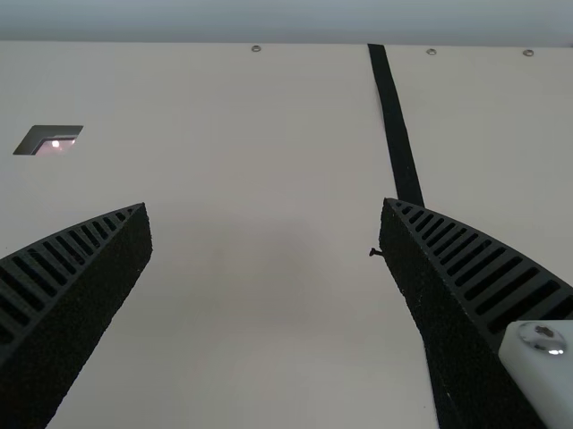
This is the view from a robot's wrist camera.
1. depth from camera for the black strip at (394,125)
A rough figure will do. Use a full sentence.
From the lens, the black strip at (394,125) is about 41 cm away.
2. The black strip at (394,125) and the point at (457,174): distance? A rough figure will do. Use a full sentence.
The real-world distance between the black strip at (394,125) and the point at (457,174) is approximately 9 cm.
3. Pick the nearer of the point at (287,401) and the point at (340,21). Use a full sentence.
Depth-wise, of the point at (287,401) and the point at (340,21), the nearer is the point at (287,401).
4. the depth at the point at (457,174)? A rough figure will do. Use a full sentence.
Seen from the camera, the point at (457,174) lies at a depth of 37 cm.
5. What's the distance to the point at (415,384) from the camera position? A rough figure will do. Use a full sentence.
The camera is separated from the point at (415,384) by 25 cm.
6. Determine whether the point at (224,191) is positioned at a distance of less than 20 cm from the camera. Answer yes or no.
No.
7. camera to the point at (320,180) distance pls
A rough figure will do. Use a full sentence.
Along the camera's viewing axis, the point at (320,180) is 36 cm out.
